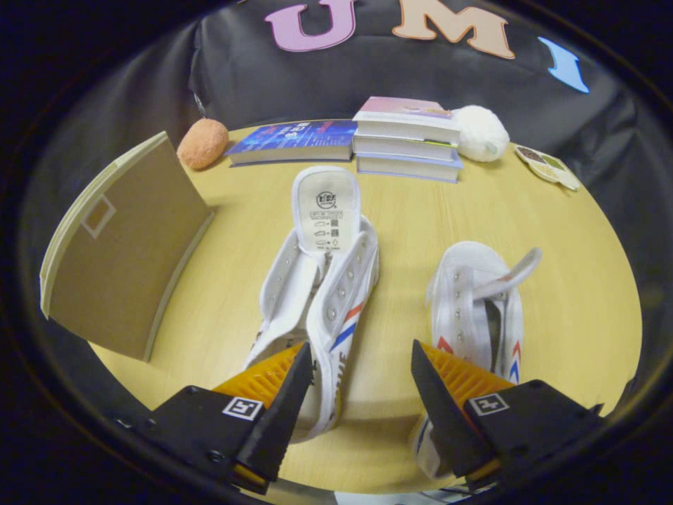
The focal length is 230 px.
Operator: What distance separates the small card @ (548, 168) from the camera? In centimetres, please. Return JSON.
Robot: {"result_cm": 34.1}
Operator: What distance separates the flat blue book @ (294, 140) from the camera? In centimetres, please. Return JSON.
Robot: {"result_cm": 40.0}
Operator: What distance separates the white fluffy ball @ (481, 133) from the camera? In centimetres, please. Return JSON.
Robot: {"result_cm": 30.4}
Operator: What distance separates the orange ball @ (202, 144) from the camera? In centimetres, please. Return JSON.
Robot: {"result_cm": 41.9}
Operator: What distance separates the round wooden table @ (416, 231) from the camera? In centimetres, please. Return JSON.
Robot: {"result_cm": 27.1}
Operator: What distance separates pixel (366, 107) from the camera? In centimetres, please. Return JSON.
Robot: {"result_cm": 35.3}
